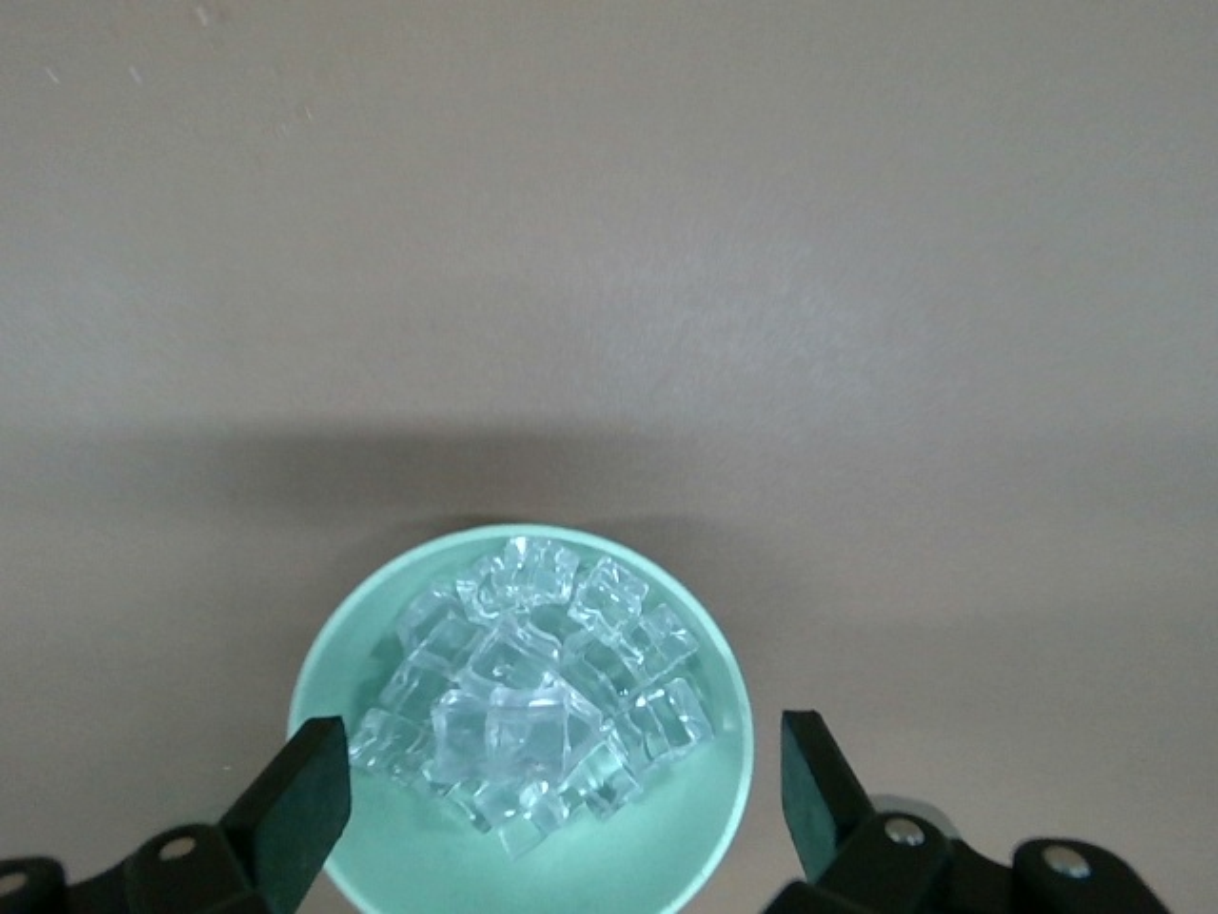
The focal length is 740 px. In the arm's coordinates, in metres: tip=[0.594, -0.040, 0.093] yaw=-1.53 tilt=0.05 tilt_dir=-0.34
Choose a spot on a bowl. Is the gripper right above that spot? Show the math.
Bowl: at (404, 855)
Where the gripper would land: (572, 637)
Error right in the picture ~ -0.055 m
Error up in the picture ~ -0.069 m
Picture right, in the arm's axes = (cos(yaw), sin(yaw)) = (cos(-1.53), sin(-1.53)) = (0.041, -0.999)
Picture up, in the arm's axes = (-sin(yaw), cos(yaw)) = (0.999, 0.041)
Move = error right * picture right + error up * picture up = -0.055 * (0.041, -0.999) + (-0.069) * (0.999, 0.041) = (-0.071, 0.052) m
New position = tip + move = (0.594, -0.040) + (-0.071, 0.052) = (0.523, 0.012) m
Length of the move = sqrt((-0.071)**2 + 0.052**2) = 0.088 m
Lined up (within 0.02 m)? 0.088 >= 0.02, so no
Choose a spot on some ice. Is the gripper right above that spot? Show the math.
Ice: at (606, 604)
Where the gripper would land: (572, 637)
Error right in the picture ~ 0.010 m
Error up in the picture ~ 0.012 m
Picture right, in the arm's axes = (cos(yaw), sin(yaw)) = (cos(-1.53), sin(-1.53)) = (0.041, -0.999)
Picture up, in the arm's axes = (-sin(yaw), cos(yaw)) = (0.999, 0.041)
Move = error right * picture right + error up * picture up = 0.010 * (0.041, -0.999) + 0.012 * (0.999, 0.041) = (0.012, -0.009) m
New position = tip + move = (0.594, -0.040) + (0.012, -0.009) = (0.606, -0.049) m
Length of the move = sqrt(0.012**2 + (-0.009)**2) = 0.015 m
Lined up (within 0.02 m)? 0.015 < 0.02, so yes
